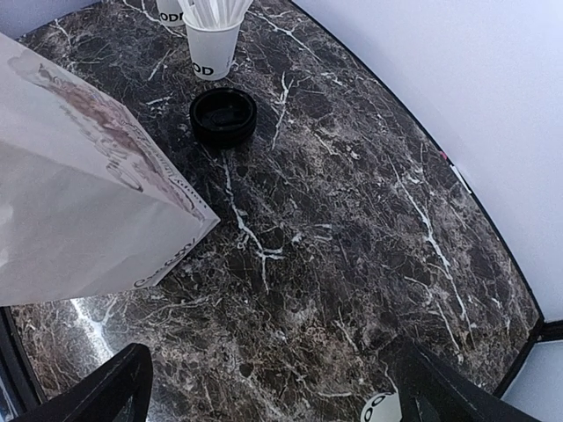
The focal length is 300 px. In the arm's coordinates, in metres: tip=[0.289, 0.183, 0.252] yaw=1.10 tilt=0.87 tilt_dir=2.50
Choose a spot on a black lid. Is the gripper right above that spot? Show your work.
Black lid: pixel (223, 112)
Going straight down, the gripper lands at: (233, 343)
Offset right in the image ≈ -0.028 m
Offset up in the image ≈ 0.294 m
Image right, in the arm's axes = (cos(yaw), sin(yaw)) = (cos(1.10), sin(1.10)) = (0.454, 0.891)
Image up, in the arm's axes = (-sin(yaw), cos(yaw)) = (-0.891, 0.454)
Move = offset right × image right + offset up × image up = -0.028 × (0.454, 0.891) + 0.294 × (-0.891, 0.454) = (-0.275, 0.109) m
Target = tip + move = (0.289, 0.183) + (-0.275, 0.109) = (0.014, 0.292) m
Distance to move = √((-0.275)² + 0.109²) = 0.296 m
Lined up (within 0.02 m)? 0.296 ≥ 0.02, so no
